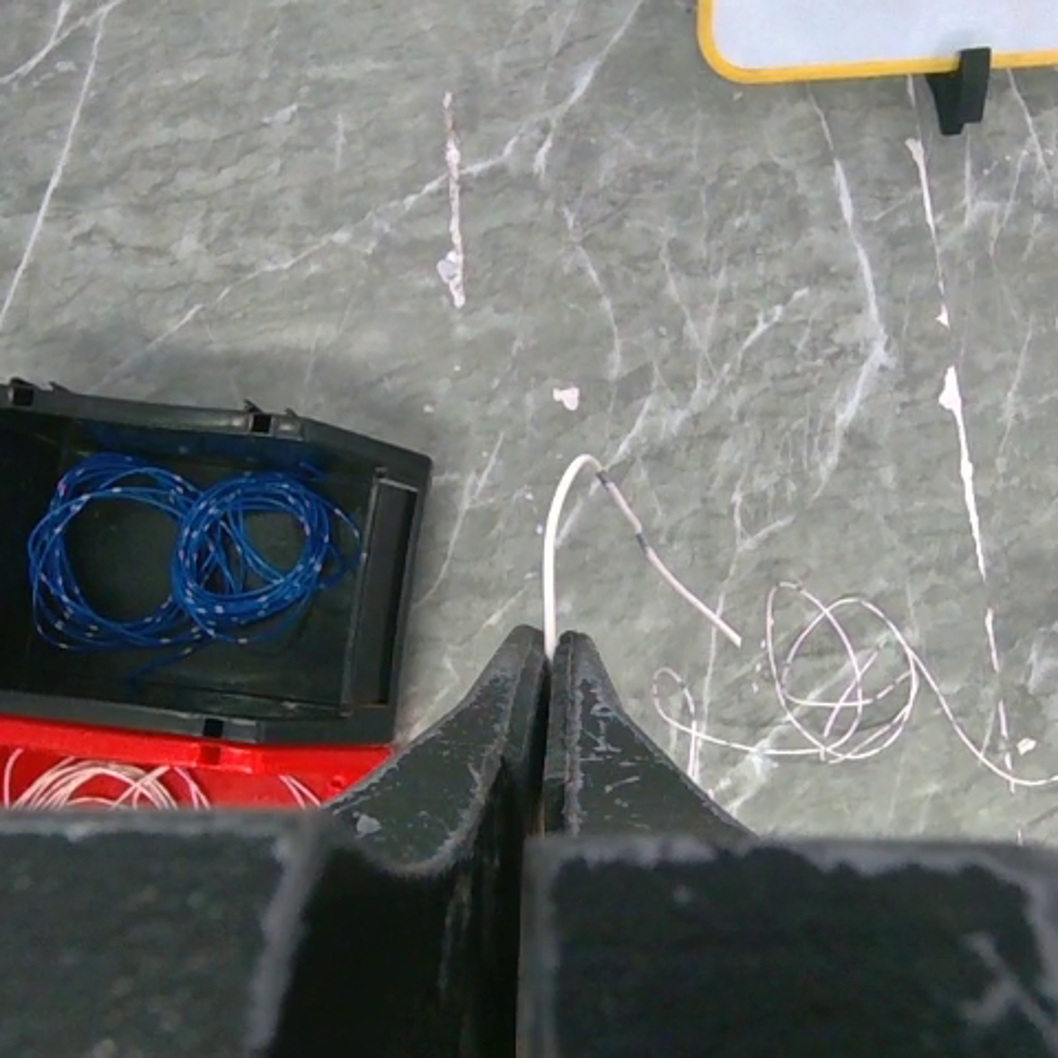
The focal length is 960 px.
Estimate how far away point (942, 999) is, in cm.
3.1
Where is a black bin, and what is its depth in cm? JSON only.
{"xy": [296, 688], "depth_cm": 41.6}
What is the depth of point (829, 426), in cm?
43.9
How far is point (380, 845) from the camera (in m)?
0.070
